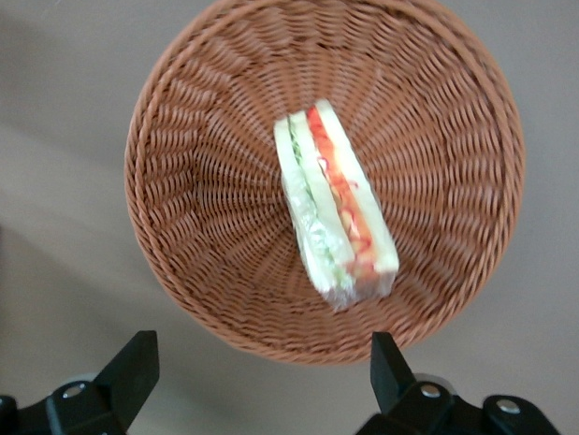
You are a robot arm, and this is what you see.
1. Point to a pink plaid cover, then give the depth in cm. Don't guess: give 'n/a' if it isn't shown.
n/a
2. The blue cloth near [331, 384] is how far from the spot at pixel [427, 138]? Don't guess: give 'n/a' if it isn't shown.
n/a
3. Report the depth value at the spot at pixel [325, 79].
29.1 cm
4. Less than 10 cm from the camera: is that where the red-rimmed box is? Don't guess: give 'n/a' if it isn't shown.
n/a
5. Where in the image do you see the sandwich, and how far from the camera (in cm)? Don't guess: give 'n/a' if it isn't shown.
[334, 210], 22.3 cm
